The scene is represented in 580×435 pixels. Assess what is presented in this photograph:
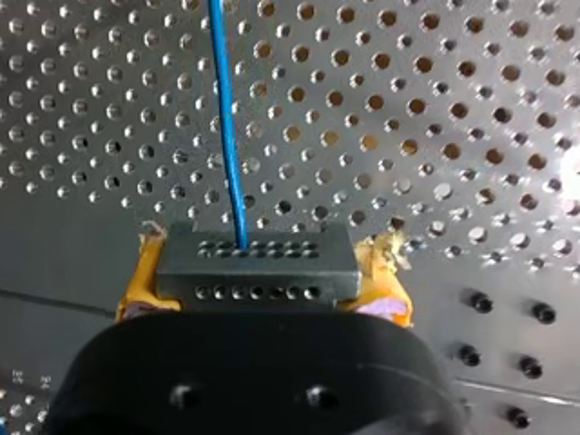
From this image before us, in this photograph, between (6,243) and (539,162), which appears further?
(6,243)

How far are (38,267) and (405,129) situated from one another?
0.747 ft

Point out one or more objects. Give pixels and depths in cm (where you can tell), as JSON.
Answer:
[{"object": "blue cable", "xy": [227, 136]}, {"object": "black connector", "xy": [252, 265], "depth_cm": 11.4}]

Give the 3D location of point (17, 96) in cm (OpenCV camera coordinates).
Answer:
(-15.6, -6.9, 30.4)

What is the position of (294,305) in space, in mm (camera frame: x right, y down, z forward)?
(1, 19, 115)

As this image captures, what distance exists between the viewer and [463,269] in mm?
287

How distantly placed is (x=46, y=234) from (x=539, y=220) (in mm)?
272

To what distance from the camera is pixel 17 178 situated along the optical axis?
0.313 meters

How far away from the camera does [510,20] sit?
0.262 meters

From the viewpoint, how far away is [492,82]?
268 millimetres

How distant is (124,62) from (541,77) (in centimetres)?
21.0

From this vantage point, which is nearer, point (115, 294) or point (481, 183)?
point (481, 183)

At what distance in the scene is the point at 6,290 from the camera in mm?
329

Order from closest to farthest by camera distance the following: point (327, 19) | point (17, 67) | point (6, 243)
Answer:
point (327, 19)
point (17, 67)
point (6, 243)

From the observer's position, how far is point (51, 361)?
0.334m

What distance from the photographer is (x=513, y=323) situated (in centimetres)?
28.9

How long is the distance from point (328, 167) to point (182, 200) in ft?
0.275

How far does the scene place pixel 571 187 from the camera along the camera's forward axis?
27.3 centimetres
